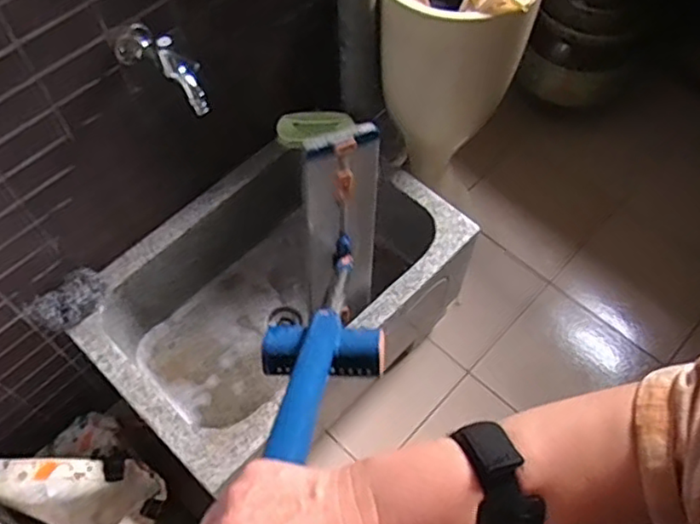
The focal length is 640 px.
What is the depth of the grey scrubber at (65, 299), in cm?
98.2
